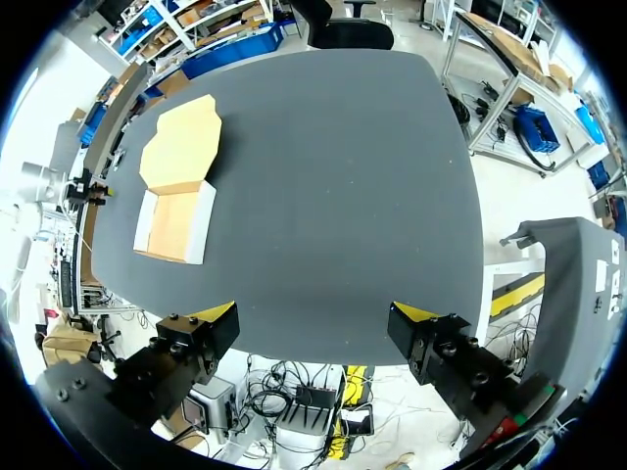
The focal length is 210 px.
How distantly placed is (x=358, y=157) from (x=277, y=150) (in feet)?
0.46

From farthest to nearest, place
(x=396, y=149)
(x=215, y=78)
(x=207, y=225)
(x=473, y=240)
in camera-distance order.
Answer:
(x=215, y=78), (x=207, y=225), (x=396, y=149), (x=473, y=240)

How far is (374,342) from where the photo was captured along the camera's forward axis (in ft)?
0.83

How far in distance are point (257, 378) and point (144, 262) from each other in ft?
2.90

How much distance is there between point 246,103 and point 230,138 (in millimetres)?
105

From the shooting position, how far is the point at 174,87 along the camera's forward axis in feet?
3.98

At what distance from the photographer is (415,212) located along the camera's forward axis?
27.5 cm

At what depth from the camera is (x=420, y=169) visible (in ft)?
0.93

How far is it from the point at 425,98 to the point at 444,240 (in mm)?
291

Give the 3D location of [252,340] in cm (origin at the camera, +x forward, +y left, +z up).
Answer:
(28.4, 9.9, -16.5)

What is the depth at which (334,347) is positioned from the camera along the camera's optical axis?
261 millimetres

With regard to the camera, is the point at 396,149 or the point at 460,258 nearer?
the point at 460,258

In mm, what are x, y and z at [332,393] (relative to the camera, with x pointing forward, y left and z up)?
(809, -85, -789)

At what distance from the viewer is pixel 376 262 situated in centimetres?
27.3

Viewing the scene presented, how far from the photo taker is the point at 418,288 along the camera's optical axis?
0.26 meters

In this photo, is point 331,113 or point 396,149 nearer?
point 396,149

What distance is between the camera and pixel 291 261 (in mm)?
295

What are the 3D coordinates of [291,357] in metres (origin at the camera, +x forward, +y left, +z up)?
(0.269, 0.036, -0.183)

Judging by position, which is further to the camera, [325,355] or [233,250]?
[233,250]

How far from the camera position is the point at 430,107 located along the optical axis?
301mm

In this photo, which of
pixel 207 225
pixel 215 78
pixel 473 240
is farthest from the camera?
pixel 215 78

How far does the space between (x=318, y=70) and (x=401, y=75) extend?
18.9 cm

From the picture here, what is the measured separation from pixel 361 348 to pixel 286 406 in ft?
3.18
